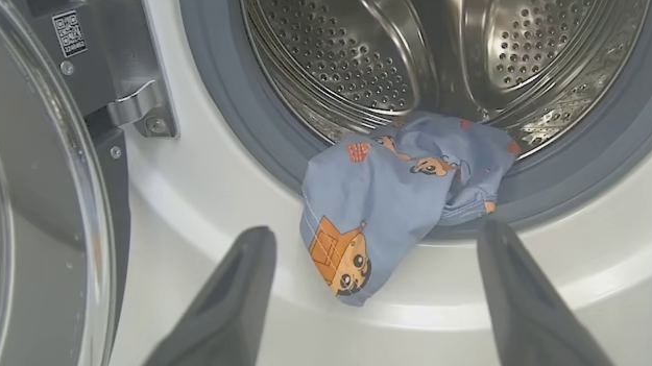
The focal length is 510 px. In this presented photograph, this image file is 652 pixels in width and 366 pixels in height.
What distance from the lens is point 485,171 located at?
38.5 centimetres

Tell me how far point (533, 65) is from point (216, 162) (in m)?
0.489

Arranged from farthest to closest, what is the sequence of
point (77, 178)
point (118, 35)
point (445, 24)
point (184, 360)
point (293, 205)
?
1. point (445, 24)
2. point (293, 205)
3. point (118, 35)
4. point (77, 178)
5. point (184, 360)

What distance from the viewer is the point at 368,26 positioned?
26.42 inches

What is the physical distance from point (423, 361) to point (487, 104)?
1.305 ft

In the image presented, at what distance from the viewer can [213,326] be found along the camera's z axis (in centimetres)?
8.4

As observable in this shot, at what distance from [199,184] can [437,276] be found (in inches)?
7.82

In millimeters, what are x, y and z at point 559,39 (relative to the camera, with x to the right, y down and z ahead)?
(313, -194, 655)

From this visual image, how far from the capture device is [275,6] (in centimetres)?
68.3

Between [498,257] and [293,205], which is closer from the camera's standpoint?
[498,257]

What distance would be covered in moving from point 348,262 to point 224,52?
0.159 metres

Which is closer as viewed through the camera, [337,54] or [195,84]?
[195,84]

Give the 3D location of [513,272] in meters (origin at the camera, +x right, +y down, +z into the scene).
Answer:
(0.033, 0.016, 0.086)

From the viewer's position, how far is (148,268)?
1.340 ft

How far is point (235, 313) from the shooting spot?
86 mm

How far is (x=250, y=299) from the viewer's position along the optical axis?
0.091 metres

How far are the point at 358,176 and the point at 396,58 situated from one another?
0.366 metres

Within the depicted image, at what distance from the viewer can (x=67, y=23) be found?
10.90 inches

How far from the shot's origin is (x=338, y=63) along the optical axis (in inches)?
27.72

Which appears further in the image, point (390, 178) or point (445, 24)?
point (445, 24)

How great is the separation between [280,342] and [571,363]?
39.6 cm

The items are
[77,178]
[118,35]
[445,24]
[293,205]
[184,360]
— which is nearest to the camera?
[184,360]

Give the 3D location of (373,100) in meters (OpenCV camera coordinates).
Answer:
(0.068, -0.115, 0.717)
